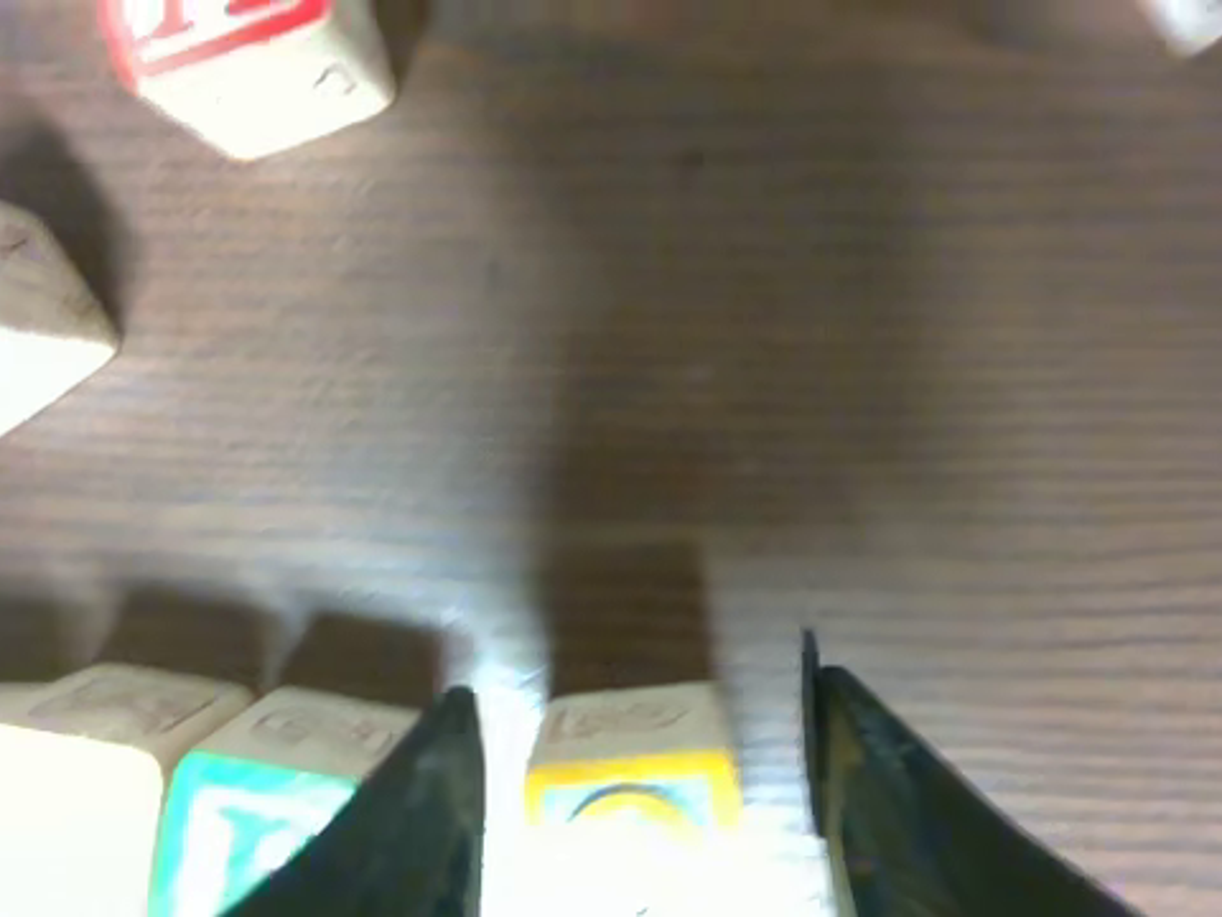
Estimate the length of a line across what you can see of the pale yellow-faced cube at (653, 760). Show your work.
Actual size ≈ 2.8 cm
Opposite edges: (533, 760), (734, 760)
Size in the image = 734 - 533 = 201 px
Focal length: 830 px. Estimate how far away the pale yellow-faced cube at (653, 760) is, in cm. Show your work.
Distance from the camera = focal length · actual size / size in the image = 830 · 2.8 / 201 = 11.6 cm
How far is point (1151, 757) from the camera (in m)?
0.140
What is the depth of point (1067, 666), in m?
0.140
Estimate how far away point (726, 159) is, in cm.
14.0
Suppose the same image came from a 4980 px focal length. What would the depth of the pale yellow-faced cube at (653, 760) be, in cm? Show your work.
Distance from the camera = focal length · actual size / size in the image = 4980 · 2.8 / 201 = 69.4 cm
